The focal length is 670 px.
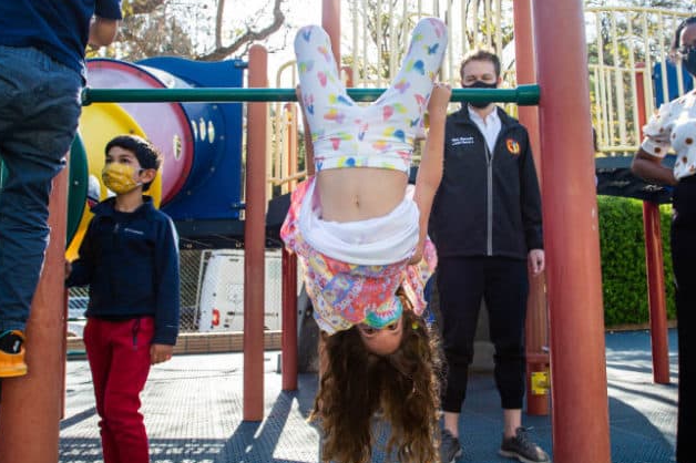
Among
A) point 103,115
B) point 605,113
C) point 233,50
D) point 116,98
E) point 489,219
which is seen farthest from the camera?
point 233,50

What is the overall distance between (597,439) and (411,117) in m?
1.11

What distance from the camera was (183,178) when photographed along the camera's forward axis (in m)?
4.14

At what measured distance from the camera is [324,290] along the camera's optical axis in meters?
2.19

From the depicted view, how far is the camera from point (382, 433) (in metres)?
3.41

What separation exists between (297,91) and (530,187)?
1.49 m

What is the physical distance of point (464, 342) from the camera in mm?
2930

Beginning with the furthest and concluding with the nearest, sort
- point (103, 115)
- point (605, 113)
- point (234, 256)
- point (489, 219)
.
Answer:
point (234, 256), point (605, 113), point (103, 115), point (489, 219)

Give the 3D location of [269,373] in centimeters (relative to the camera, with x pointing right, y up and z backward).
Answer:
(-67, -121, -575)

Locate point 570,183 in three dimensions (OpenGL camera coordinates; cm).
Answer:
(51, 11, -154)

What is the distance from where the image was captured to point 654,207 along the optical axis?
4.88 metres

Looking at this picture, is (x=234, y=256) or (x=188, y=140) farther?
(x=234, y=256)

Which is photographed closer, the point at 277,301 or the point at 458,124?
the point at 458,124

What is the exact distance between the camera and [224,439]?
3295mm

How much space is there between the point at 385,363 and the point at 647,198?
3302 mm

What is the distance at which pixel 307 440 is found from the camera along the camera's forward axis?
3231 millimetres

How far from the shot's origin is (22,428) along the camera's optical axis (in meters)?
1.49

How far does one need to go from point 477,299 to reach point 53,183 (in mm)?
1907

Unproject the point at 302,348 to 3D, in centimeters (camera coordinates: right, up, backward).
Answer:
(-38, -96, -558)

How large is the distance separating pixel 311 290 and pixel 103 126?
1.86 m

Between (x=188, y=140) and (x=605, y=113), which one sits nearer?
(x=188, y=140)

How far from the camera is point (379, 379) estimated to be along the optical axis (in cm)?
248

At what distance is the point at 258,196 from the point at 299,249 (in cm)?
156
